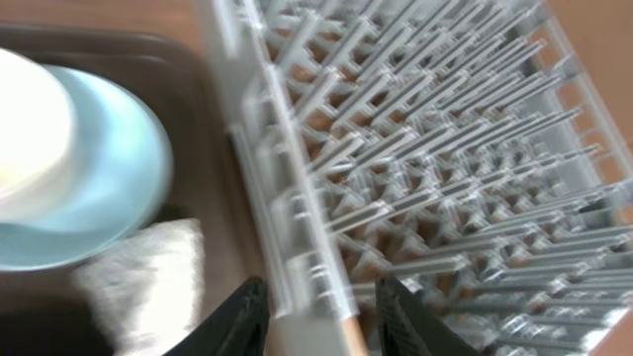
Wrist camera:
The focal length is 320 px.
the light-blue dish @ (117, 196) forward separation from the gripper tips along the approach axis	11.3 cm
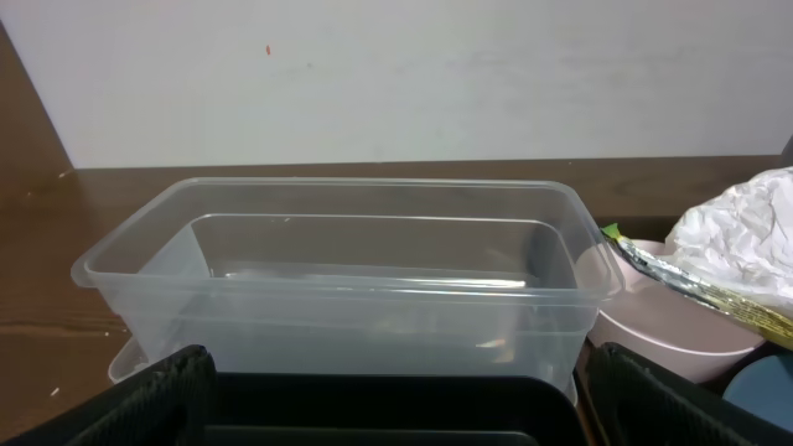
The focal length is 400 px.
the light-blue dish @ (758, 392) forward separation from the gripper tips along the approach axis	9.3 cm
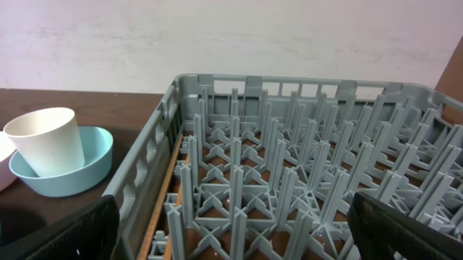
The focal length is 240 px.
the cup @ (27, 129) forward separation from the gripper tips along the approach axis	19.9 cm
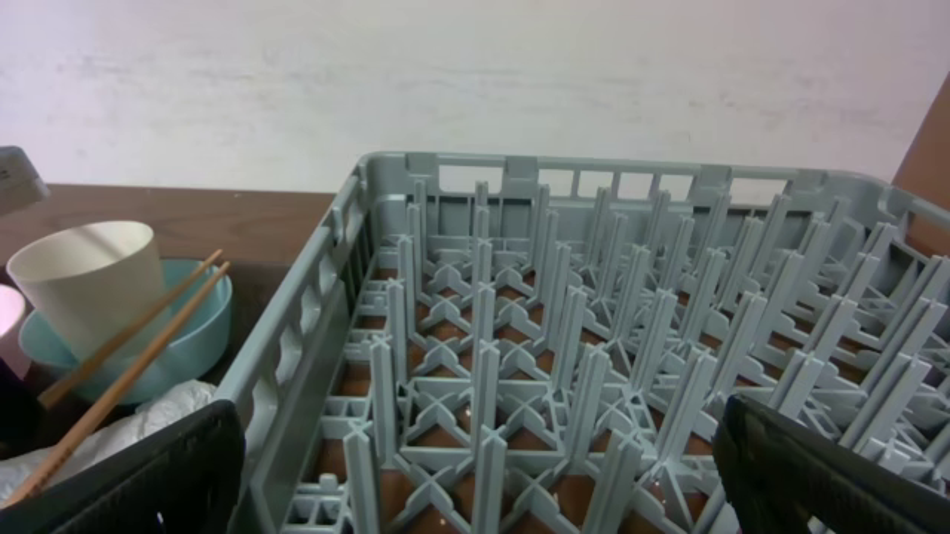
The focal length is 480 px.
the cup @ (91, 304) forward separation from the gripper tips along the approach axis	17.0 cm
